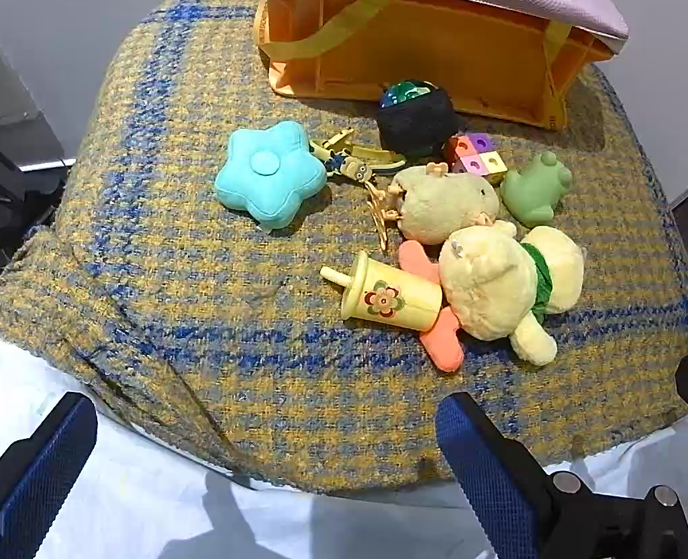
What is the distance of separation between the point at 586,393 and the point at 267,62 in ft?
1.263

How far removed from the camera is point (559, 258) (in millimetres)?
247

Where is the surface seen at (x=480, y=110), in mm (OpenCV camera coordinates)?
(130, -151, 341)

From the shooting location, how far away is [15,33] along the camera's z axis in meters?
0.410

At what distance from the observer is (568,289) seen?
0.248 metres

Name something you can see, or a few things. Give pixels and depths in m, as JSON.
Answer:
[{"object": "smaller tan plush", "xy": [446, 203], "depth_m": 0.256}, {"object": "teal star cushion", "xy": [271, 173], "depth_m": 0.269}, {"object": "orange crate", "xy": [439, 52], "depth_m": 0.293}, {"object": "yellow plush duck", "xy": [506, 287], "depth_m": 0.223}, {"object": "green frog", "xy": [536, 190], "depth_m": 0.297}, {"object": "black ball", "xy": [415, 116], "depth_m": 0.277}]

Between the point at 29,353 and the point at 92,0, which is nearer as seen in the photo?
the point at 29,353

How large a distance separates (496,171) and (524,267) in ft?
0.372

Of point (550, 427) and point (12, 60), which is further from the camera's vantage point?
point (12, 60)

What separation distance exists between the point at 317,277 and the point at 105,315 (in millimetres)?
139

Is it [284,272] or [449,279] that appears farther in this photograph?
[284,272]

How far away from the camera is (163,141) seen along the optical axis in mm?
295

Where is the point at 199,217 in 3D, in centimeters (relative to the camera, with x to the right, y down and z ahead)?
(-10.1, -4.4, 27.5)

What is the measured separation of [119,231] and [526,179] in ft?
1.030

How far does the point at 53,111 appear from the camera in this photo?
593 mm

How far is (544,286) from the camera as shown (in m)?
0.243

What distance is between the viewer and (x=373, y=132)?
326 millimetres

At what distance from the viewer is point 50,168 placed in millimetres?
735
